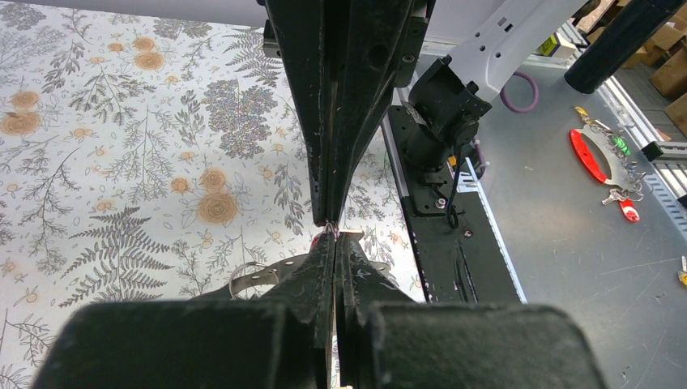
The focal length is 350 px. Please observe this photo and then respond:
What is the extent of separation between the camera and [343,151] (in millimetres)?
142

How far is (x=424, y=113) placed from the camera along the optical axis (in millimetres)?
422

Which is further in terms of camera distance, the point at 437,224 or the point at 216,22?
the point at 216,22

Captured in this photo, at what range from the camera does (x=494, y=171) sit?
54.0 centimetres

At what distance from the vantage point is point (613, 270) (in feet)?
1.591

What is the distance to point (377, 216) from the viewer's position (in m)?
0.455

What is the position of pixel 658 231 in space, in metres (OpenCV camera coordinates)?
(0.496, 0.053, 0.546)

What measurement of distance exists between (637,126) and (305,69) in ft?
2.728

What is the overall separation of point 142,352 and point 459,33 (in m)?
0.815

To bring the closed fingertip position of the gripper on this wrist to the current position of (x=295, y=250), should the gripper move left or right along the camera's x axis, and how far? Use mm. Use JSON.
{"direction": "left", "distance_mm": 56}

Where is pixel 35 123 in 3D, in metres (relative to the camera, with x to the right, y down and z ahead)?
(-0.382, -0.092, 0.425)

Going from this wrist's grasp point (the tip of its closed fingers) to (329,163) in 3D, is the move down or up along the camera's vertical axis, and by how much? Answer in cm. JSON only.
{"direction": "up", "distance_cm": 3.3}

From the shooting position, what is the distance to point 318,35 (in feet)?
0.390

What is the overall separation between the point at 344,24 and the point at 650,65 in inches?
142.83

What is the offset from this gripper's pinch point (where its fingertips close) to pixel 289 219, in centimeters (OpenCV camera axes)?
(-6.6, 0.7, 27.8)

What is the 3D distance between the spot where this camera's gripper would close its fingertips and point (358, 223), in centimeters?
29.5

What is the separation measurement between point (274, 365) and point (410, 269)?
0.405 meters

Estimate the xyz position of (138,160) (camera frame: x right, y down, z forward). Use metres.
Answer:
(-0.255, -0.046, 0.427)

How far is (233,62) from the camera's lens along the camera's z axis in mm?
554

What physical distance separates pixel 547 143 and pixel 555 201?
0.416 feet

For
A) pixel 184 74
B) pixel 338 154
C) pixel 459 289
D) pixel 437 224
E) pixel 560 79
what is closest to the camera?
pixel 338 154

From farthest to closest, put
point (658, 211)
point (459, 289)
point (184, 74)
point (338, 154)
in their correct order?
point (658, 211) > point (184, 74) > point (459, 289) > point (338, 154)

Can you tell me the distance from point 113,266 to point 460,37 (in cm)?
73.2

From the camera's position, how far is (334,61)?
0.126m

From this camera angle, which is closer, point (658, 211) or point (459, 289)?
point (459, 289)

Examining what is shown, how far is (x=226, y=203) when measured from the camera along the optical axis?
1.382ft

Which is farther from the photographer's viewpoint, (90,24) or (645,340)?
(90,24)
